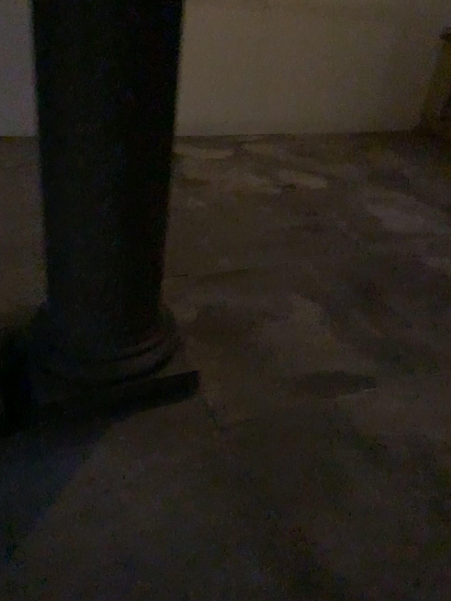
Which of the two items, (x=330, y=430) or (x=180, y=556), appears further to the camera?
(x=330, y=430)

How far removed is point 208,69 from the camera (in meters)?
4.44

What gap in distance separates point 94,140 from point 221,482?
1.12 metres

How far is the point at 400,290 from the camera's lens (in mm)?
2945

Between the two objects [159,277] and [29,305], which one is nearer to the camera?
[159,277]

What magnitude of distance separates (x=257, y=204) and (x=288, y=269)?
2.74 feet

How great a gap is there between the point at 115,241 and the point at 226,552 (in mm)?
969

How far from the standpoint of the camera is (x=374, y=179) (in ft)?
14.5

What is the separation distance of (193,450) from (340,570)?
1.90 ft

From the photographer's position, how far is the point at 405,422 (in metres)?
2.11

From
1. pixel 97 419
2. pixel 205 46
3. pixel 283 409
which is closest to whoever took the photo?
pixel 97 419

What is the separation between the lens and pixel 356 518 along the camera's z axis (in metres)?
1.72

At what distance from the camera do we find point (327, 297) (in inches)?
110

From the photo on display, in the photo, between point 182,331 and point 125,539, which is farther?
point 182,331

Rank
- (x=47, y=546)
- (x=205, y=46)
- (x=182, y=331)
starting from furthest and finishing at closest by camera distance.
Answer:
1. (x=205, y=46)
2. (x=182, y=331)
3. (x=47, y=546)

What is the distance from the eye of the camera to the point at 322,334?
2.52m

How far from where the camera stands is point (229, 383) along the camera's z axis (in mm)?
2141

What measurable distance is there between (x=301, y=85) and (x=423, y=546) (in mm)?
4171

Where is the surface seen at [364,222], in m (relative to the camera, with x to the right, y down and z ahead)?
(0.92, -0.52, 3.66)

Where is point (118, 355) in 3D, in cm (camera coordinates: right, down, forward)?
(-38, 19, 192)

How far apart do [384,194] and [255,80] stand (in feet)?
5.00

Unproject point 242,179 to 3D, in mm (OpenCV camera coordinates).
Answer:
(123, -895, 4019)

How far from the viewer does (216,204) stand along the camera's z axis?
357cm
